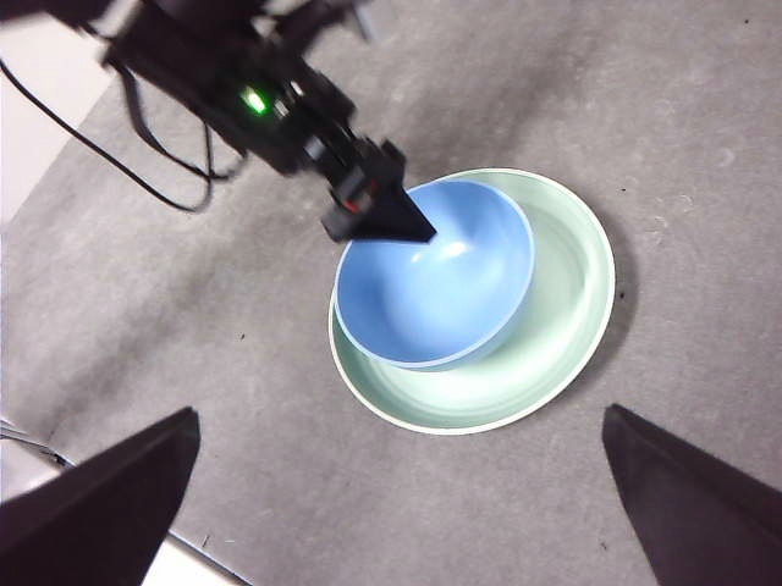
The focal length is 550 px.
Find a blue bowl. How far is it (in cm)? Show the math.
Position in the image: (433, 305)
Opposite edges: (336, 275), (530, 275)
Apparent size = 530 - 336 = 194 px
Actual size ~ 13.0 cm
Depth = focal length * actual size / apparent size = 550 * 13.0 / 194 = 36.9 cm
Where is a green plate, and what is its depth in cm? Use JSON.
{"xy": [482, 396], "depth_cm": 35.7}
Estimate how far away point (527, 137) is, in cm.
44.3
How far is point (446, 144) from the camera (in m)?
0.47
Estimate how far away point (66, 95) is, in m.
0.77
